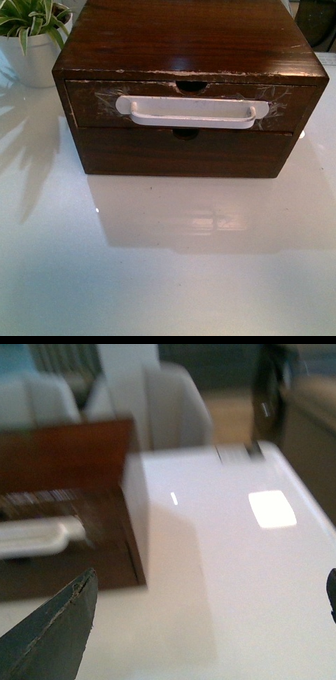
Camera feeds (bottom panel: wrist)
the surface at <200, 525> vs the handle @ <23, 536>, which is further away the surface at <200, 525>
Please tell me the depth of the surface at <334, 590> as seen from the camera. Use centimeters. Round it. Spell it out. nine centimetres
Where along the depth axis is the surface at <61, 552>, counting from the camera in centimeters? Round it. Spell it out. forty-one centimetres
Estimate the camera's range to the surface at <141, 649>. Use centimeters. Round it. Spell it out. forty centimetres
